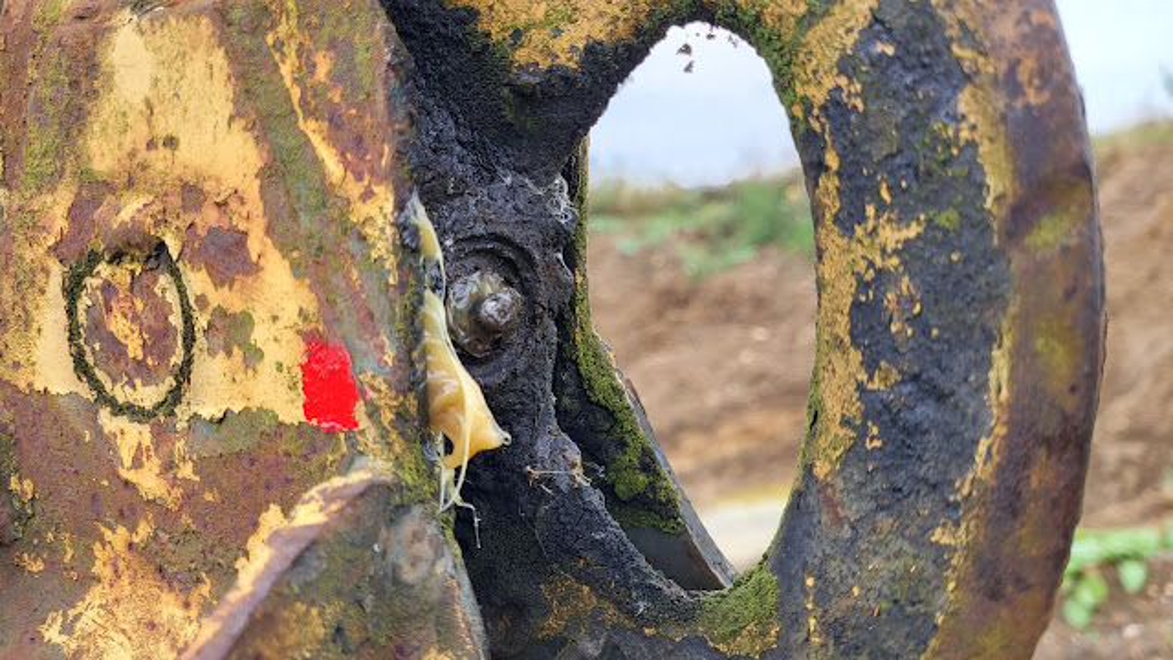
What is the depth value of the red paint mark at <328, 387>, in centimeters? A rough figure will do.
42cm
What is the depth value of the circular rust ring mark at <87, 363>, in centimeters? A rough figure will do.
47cm
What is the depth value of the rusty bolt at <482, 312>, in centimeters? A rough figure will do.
45cm
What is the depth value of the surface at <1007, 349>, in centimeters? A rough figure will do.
38cm
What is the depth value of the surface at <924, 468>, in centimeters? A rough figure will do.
40cm
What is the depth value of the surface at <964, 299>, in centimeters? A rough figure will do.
39cm
